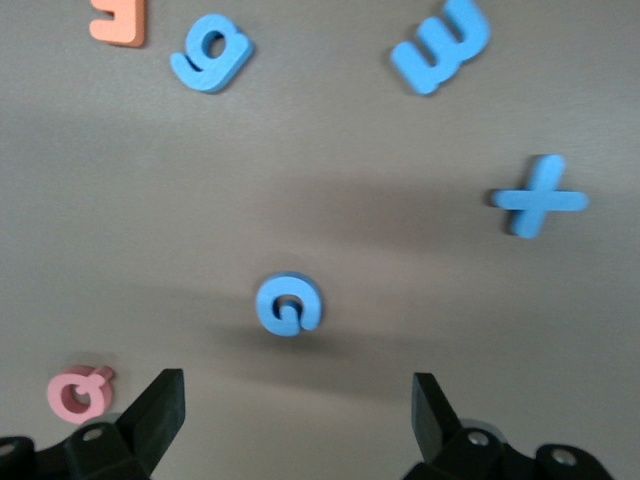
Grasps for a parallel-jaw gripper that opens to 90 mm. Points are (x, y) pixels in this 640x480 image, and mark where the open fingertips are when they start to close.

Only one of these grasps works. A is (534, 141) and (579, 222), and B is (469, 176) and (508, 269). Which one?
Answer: A

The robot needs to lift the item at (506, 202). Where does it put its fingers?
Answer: [[483, 232], [588, 162]]

